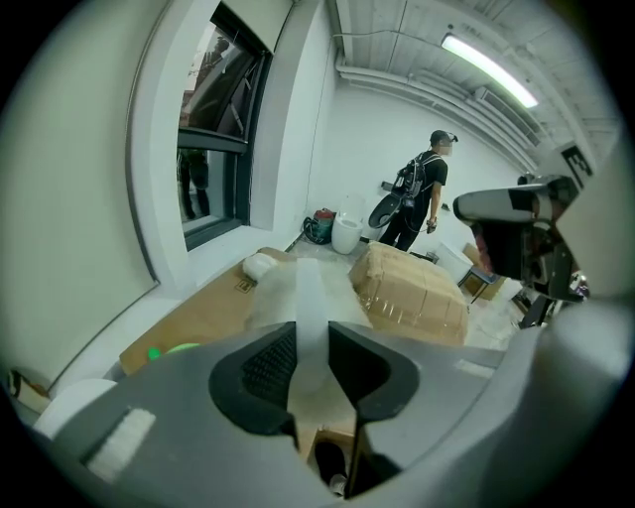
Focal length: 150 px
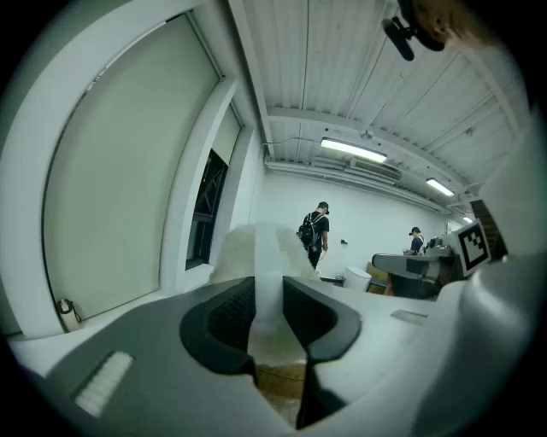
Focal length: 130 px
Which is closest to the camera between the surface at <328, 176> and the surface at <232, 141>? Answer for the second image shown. The surface at <232, 141>.
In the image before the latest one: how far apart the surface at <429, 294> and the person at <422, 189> Approximately 1.20 m.
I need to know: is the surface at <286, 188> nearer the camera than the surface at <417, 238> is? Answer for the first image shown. Yes.
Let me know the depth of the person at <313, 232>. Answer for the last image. Approximately 1.93 m.
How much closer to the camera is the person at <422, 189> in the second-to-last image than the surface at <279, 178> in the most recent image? 1.88 m.
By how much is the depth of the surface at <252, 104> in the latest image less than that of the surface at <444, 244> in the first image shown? 0.56 m.
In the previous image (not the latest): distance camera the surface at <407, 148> Approximately 1.78 m.
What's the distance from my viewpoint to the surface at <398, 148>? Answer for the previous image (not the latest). Approximately 1.81 m.
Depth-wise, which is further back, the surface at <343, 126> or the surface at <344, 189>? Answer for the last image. The surface at <344, 189>.
